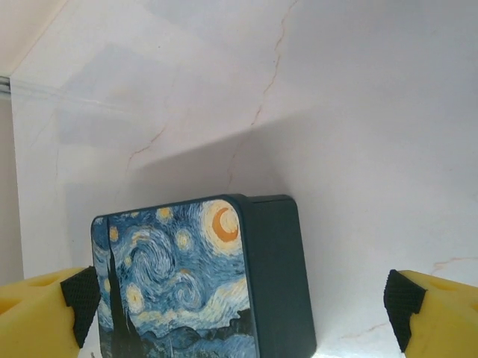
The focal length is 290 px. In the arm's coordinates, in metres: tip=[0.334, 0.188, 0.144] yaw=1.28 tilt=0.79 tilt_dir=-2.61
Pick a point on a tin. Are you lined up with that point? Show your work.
Tin: at (195, 277)
Spot straight below the gripper: (355, 234)
Offset right in the picture ≈ -0.078 m
Offset up in the picture ≈ -0.025 m
Picture right, in the arm's axes = (cos(yaw), sin(yaw)) = (cos(1.28), sin(1.28)) = (0.287, 0.958)
Picture up, in the arm's axes = (-sin(yaw), cos(yaw)) = (-0.958, 0.287)
Move = offset right * picture right + offset up * picture up = -0.078 * (0.287, 0.958) + (-0.025) * (-0.958, 0.287) = (0.002, -0.082) m
Target = tip + move = (0.334, 0.188) + (0.002, -0.082) = (0.336, 0.106) m
Length of the move = sqrt(0.002^2 + (-0.082)^2) = 0.082 m
Lined up (within 0.02 m)? 0.082 >= 0.02, so no
